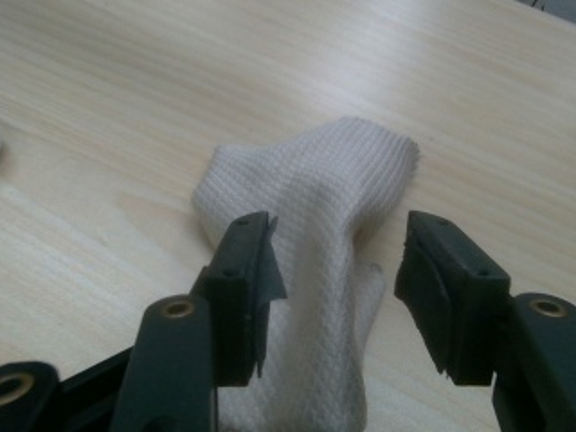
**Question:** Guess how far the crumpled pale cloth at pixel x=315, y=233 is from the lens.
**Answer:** In this image, the depth of the crumpled pale cloth at pixel x=315, y=233 is roughly 12.9 cm.

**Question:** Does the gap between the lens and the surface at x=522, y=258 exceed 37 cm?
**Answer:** No.

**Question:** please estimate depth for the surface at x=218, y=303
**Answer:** The camera is separated from the surface at x=218, y=303 by 7.2 cm.

